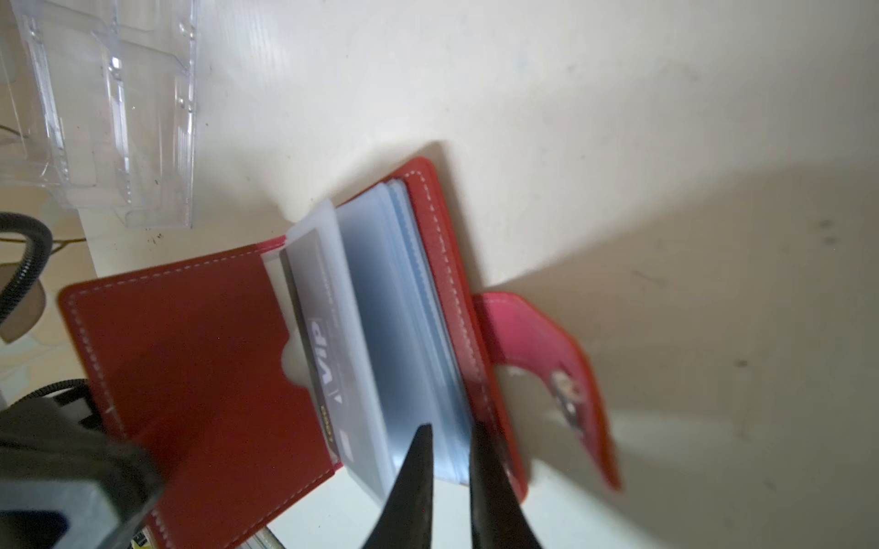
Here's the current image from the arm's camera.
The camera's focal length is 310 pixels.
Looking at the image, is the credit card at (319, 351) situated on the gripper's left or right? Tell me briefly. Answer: Looks like left.
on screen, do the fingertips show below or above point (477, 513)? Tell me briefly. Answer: In the photo, the fingertips are above point (477, 513).
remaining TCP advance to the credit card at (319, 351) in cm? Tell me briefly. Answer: Estimated 3.9 cm.
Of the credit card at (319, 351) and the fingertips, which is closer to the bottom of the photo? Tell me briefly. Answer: The fingertips are nearer the bottom of the photo than the credit card at (319, 351).
